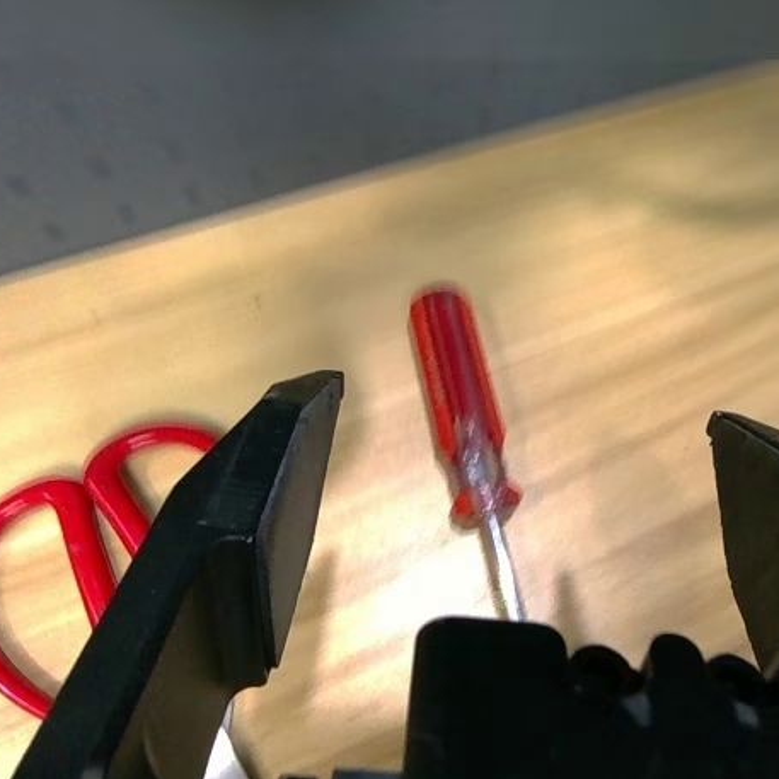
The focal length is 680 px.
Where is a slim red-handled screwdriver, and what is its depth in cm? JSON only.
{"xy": [467, 425], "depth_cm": 22.9}
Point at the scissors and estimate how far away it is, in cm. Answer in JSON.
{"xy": [104, 490], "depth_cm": 21.5}
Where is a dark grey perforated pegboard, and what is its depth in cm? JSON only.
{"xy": [130, 101], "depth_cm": 19.2}
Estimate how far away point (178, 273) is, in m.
0.260
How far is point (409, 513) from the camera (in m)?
0.226
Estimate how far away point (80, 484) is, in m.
0.222
